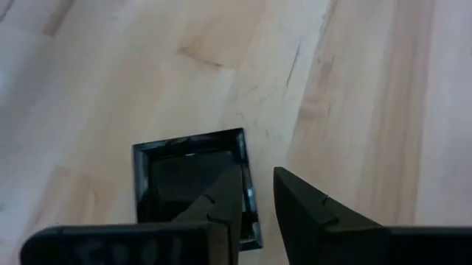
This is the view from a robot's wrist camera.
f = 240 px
Relative to the jaws, the side-to-side position of the small square plate at (193,187) is 4 centimeters left.
Depth-wise, along the approach, the small square plate at (193,187) lies in front of the fingers by 2 centimeters.
